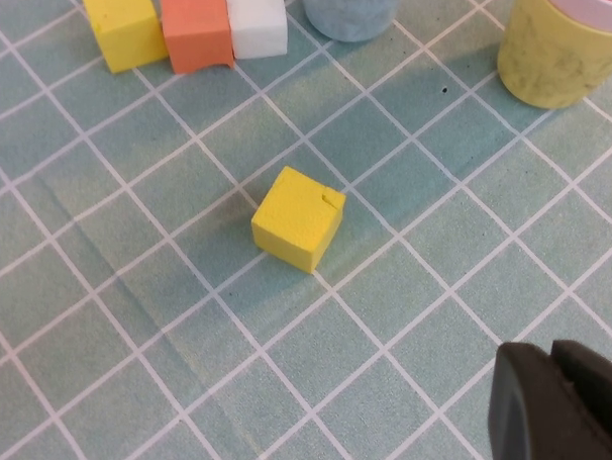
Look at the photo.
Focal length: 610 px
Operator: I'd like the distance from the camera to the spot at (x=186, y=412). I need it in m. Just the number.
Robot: 0.310
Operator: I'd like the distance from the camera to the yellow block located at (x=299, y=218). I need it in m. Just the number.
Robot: 0.311
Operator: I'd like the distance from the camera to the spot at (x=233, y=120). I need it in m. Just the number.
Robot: 0.377
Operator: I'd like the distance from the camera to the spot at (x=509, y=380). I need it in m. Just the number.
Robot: 0.106
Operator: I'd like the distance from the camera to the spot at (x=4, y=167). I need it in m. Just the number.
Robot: 0.365
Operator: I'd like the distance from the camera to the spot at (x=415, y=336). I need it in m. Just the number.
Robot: 0.326
